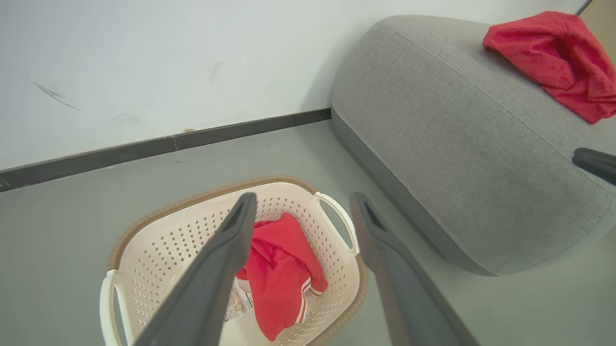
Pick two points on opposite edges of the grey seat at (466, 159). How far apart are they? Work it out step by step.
True size ≈ 33.8 cm
Edge pixels: (418, 227), (526, 77)
Size in the image = √((526 − 418)² + (227 − 77)²) = 185 px
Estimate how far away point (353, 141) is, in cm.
60.3
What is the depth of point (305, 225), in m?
0.414
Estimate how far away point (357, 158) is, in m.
0.681
